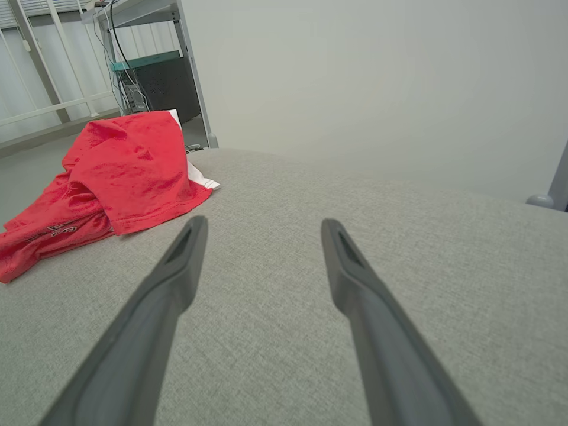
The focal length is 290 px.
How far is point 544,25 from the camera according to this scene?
0.42 m

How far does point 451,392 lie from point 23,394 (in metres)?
0.27

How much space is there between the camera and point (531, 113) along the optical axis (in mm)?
475

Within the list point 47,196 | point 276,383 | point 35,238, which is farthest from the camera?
point 47,196

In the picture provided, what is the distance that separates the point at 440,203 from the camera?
1.045 ft

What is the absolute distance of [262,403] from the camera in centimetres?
16.1

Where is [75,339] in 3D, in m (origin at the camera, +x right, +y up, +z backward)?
(-0.163, -0.100, -0.214)

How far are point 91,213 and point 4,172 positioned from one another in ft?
7.23

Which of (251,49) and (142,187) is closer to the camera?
(142,187)

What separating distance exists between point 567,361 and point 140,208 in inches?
14.81

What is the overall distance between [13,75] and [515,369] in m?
2.94

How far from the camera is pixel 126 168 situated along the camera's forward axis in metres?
0.33

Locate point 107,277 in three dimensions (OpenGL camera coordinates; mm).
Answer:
(-168, -62, -265)

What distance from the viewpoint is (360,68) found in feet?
2.01

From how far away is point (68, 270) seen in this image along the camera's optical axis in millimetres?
285

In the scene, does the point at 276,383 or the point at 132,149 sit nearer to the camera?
the point at 276,383

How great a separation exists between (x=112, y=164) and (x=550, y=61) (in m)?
0.63

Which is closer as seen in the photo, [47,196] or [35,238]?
[35,238]

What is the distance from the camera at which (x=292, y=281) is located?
0.759 ft

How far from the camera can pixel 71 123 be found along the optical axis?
228.4 centimetres

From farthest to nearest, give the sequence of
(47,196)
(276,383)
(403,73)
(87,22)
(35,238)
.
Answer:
(87,22)
(403,73)
(47,196)
(35,238)
(276,383)

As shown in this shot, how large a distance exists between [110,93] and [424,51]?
104.36 inches

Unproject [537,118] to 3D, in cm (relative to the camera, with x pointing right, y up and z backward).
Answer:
(40.8, 15.2, -47.2)
